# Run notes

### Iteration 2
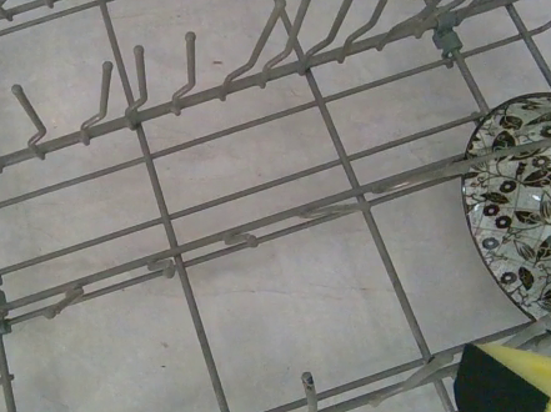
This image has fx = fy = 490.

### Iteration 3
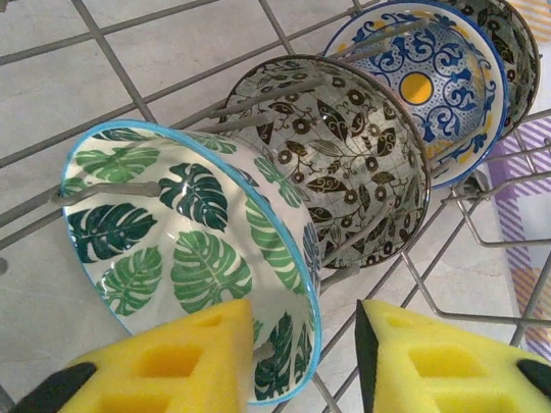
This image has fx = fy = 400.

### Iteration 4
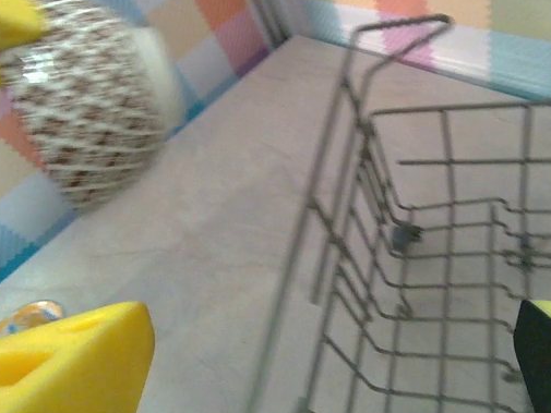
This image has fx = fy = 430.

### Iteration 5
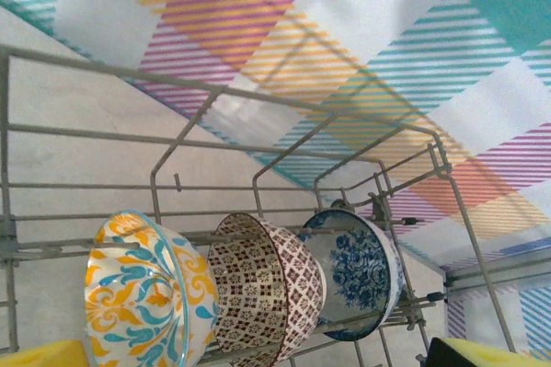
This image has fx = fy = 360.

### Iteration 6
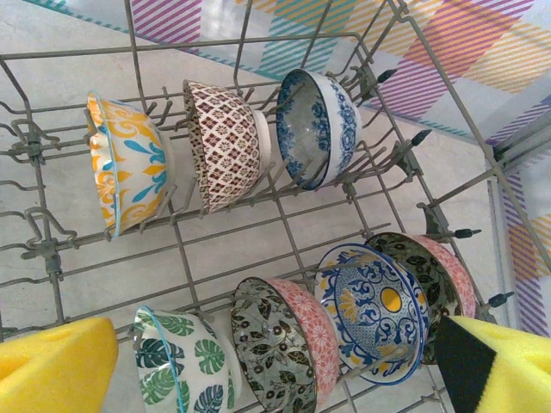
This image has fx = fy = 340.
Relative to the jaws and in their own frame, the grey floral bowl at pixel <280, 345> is 0.6 cm right, 18.4 cm down and 15.9 cm forward.
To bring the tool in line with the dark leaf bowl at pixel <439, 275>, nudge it right.
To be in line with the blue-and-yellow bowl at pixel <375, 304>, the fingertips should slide 8.9 cm right.
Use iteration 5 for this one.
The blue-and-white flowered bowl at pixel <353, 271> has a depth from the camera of 35.8 cm.
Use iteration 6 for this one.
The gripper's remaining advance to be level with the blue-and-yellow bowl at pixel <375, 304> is 16.1 cm.
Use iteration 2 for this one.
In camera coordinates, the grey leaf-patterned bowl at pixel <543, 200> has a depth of 26.0 cm.
